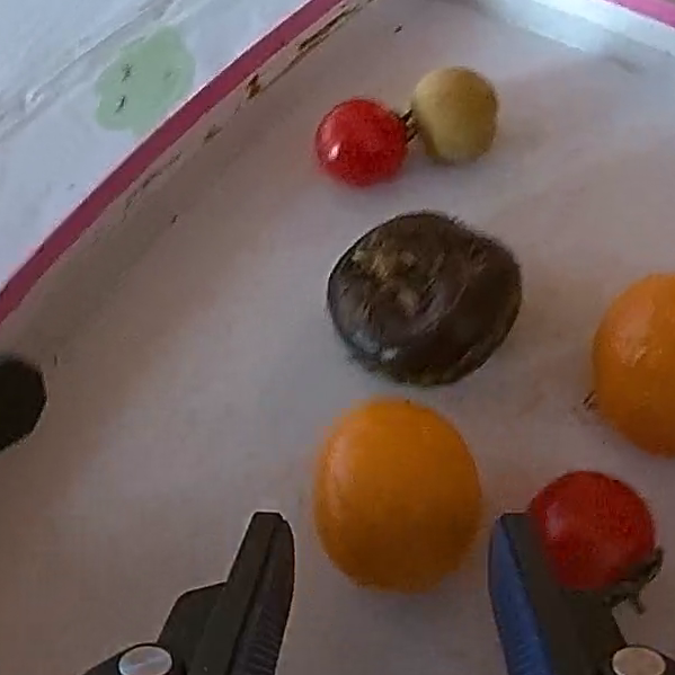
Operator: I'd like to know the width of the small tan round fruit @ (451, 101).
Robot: Around 1.0 inches.
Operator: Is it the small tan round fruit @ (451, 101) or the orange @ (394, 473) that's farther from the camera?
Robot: The small tan round fruit.
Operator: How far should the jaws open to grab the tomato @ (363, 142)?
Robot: Around 1.0 inches.
